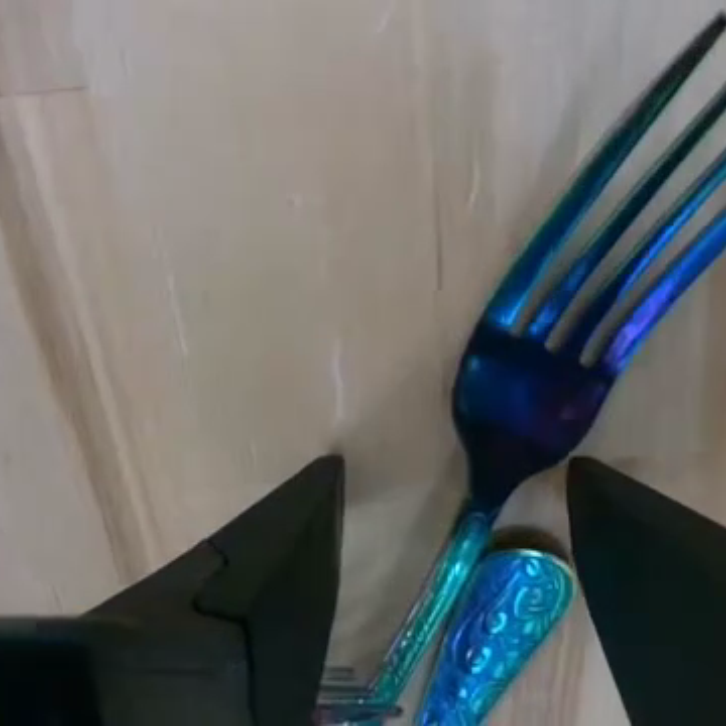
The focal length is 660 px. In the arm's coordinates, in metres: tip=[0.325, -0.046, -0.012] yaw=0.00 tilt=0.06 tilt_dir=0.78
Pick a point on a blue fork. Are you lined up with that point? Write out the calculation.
Blue fork: pixel (537, 376)
Spot straight below the gripper: (457, 483)
Offset right in the picture ≈ 0.011 m
Offset up in the picture ≈ 0.021 m
Picture right, in the arm's axes = (cos(yaw), sin(yaw)) = (cos(0.00), sin(0.00)) = (1.000, 0.000)
Picture up, in the arm's axes = (-sin(yaw), cos(yaw)) = (0.000, 1.000)
Move = offset right * picture right + offset up * picture up = 0.011 * (1.000, 0.000) + 0.021 * (0.000, 1.000) = (0.011, 0.021) m
Goal = tip + move = (0.325, -0.046) + (0.011, 0.021) = (0.336, -0.025) m
Distance to move = sqrt(0.011^2 + 0.021^2) = 0.024 m
Lined up (within 0.02 m)? 0.024 >= 0.02, so no
